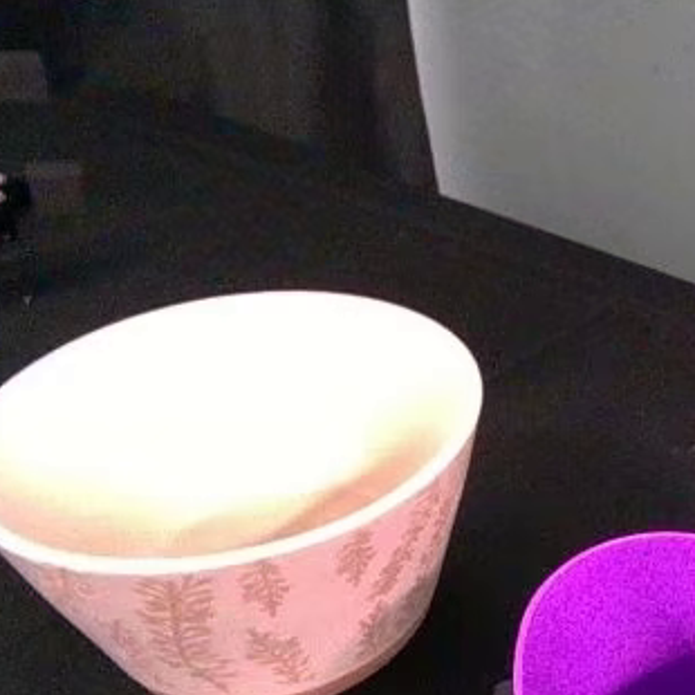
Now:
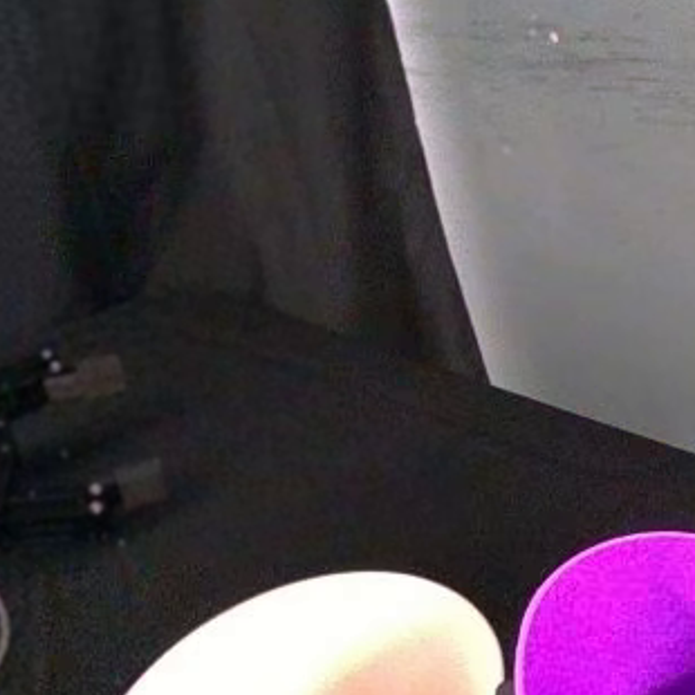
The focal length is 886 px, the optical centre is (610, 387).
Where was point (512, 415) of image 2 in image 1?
[478, 230]
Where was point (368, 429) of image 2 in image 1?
[322, 226]
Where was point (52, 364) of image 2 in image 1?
out of view
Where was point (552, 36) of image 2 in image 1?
out of view
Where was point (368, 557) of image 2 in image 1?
hidden
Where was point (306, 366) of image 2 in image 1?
[255, 166]
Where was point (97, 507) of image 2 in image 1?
out of view
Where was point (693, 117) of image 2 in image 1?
out of view
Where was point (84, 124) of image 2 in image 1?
out of view
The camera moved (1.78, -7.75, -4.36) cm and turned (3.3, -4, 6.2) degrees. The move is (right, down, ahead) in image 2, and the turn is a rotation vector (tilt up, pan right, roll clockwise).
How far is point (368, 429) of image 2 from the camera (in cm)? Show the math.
In image 1: (322, 226)
Lens distortion: small
Corrected for the turn = (322, 226) rotated by (-3.3, 4, -6.2) degrees = (378, 309)
Shift in y = 309 − 429 = -120 px
Pixels from centre = 309 − 387 = -78 px
Depth = (focal length × move down − pixels from centre × move ahead) ÷ shift = (886 × (-7.75) − (-78) × (-4.36)) ÷ (-120) = (-6866.5 − 340.08) ÷ (-120) = -7206.58 ÷ (-120) = 60.1 cm
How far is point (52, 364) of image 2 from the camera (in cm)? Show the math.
In image 1: out of view, so can't triangulate
Depth ≈ 42.0 cm
